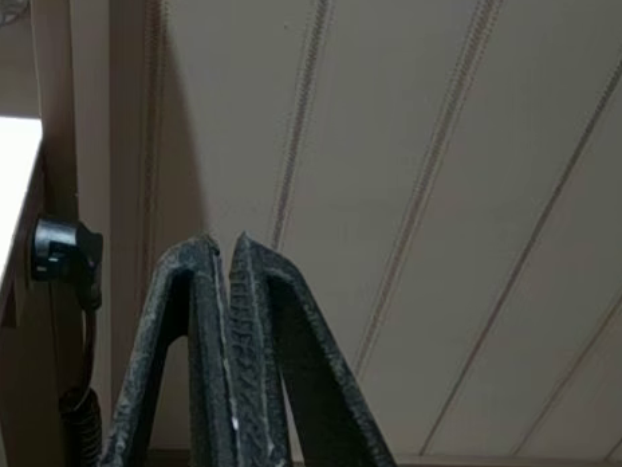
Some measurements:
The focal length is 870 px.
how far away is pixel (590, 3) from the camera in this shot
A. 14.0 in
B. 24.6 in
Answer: B
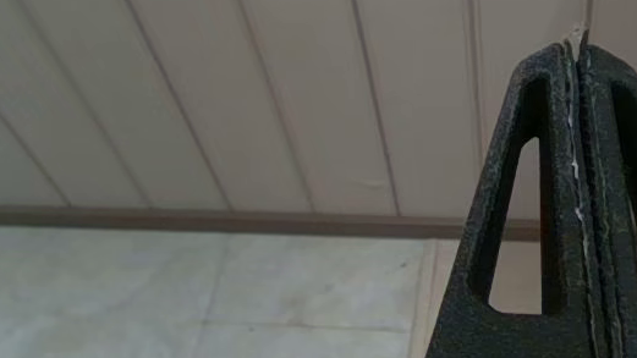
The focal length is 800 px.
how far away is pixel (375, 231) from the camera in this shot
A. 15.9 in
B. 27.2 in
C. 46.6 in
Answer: C
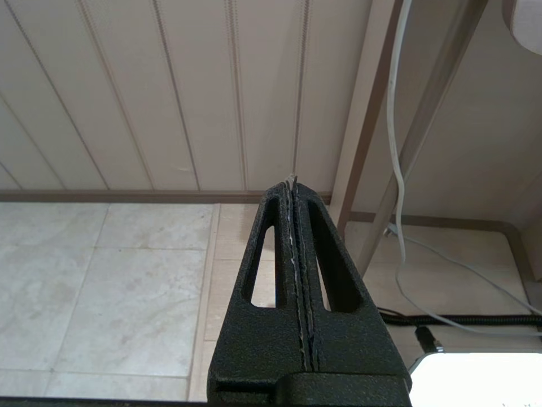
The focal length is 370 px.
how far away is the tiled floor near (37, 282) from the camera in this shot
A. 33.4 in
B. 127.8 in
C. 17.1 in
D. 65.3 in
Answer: A
